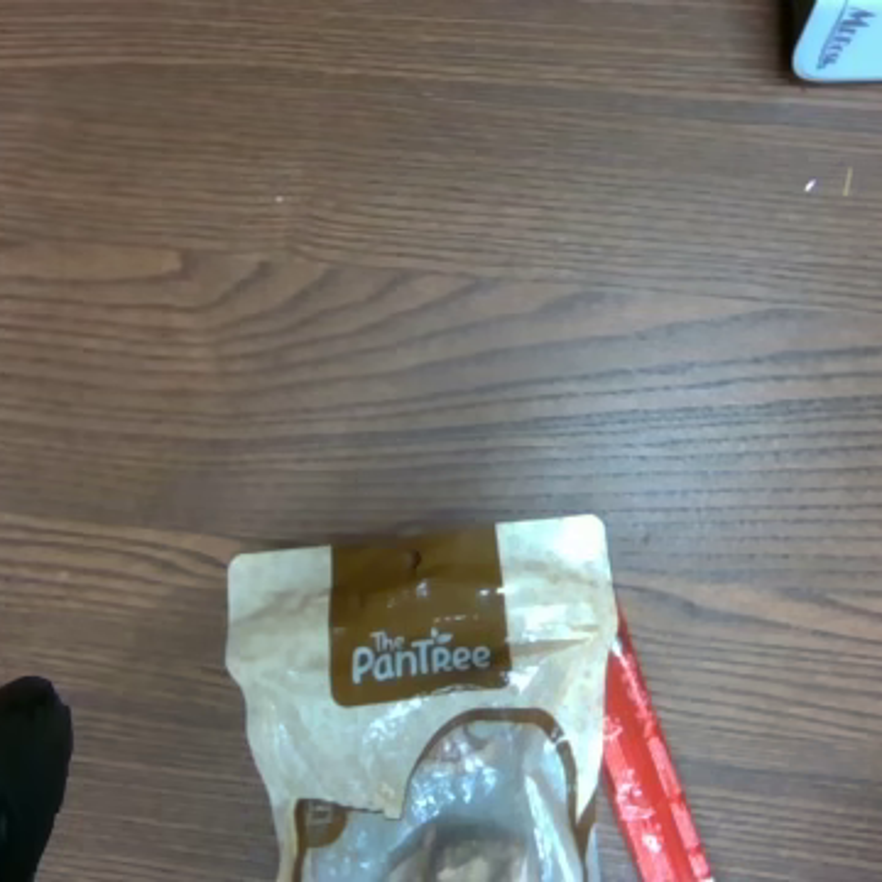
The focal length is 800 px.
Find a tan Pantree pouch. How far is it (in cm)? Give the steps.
Pixel: (417, 648)
Endpoints: (246, 699), (601, 699)
Apparent size = 601 - 246 = 355 px
Actual size ≈ 14.2 cm
Depth = focal length · actual size / apparent size = 800 · 14.2 / 355 = 32.0 cm
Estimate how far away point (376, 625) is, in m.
0.31
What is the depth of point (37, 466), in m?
0.34
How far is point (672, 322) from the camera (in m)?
0.34
